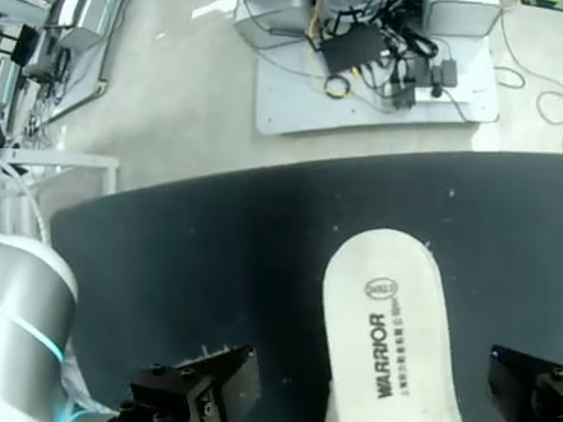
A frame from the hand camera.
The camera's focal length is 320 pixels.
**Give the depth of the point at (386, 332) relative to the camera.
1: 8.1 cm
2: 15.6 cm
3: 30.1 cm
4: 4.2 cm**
2

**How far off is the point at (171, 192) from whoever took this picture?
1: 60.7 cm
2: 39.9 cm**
2

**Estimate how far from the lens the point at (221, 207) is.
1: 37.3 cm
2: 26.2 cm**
1

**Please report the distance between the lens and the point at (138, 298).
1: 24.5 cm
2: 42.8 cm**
2

